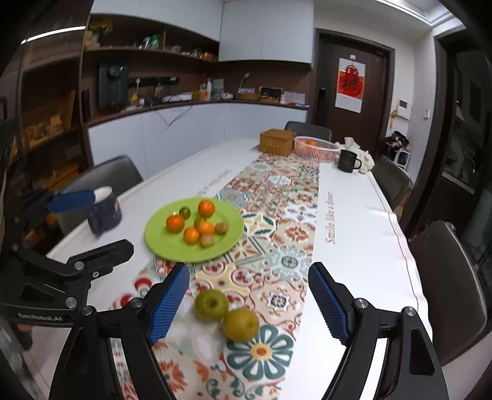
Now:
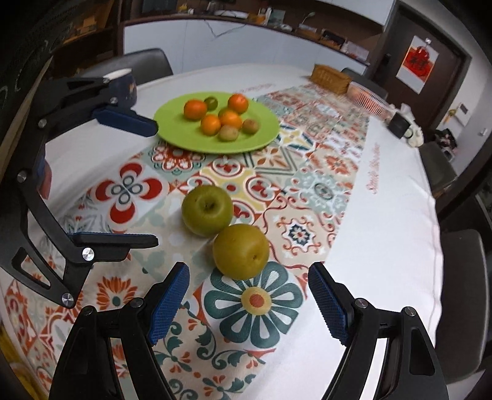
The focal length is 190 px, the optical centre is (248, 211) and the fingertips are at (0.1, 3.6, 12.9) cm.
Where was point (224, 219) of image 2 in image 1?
[224, 309]
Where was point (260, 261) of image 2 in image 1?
[254, 328]
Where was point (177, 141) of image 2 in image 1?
[170, 255]
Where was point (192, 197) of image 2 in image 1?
[200, 300]
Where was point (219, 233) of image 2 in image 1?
[223, 317]
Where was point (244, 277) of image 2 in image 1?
[248, 339]
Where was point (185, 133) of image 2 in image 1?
[174, 245]
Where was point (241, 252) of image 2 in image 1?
[241, 325]
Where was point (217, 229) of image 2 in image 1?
[221, 315]
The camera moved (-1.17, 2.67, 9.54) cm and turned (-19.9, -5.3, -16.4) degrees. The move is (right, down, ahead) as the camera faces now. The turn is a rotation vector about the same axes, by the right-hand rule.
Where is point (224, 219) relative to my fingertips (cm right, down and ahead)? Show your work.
In image 1: (224, 309)
Lens distortion: too large to triangulate
Depth by eye ~ 16.4 cm
Right of the camera = (x - centre x) * depth / focal length = (224 - 248) * 16.4 / 190 = -2.1 cm
Down from the camera = (y - centre y) * depth / focal length = (219 - 211) * 16.4 / 190 = 0.7 cm
Offset = (right, down, depth) - fingertips = (-2.1, 0.7, 16.4) - (0.1, 3.6, 12.9) = (-2.2, -2.9, 3.5) cm
Between the fingers? no
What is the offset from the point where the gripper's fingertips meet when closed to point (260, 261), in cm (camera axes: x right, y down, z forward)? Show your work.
In image 1: (254, 328)
Lens distortion: too large to triangulate
Depth by eye ~ 14.8 cm
Right of the camera = (x - centre x) * depth / focal length = (260 - 248) * 14.8 / 190 = 0.9 cm
Down from the camera = (y - centre y) * depth / focal length = (261 - 211) * 14.8 / 190 = 3.9 cm
Offset = (right, down, depth) - fingertips = (0.9, 3.9, 14.8) - (0.1, 3.6, 12.9) = (0.8, 0.3, 1.9) cm
Between the fingers? no
